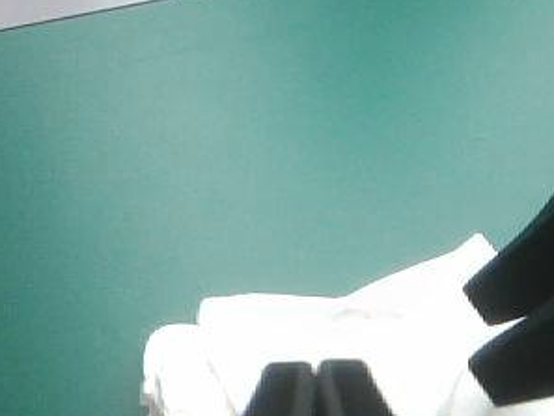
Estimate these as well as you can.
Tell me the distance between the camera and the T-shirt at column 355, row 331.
54.2 centimeters.
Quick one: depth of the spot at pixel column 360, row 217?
58.7 centimeters.
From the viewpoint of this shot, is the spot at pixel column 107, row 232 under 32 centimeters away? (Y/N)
N.
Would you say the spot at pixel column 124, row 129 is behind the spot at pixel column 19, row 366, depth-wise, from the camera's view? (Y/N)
Y.
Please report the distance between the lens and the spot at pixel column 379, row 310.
55.2 centimeters.
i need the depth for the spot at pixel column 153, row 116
62.3 centimeters.
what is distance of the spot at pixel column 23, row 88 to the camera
63.3 centimeters.
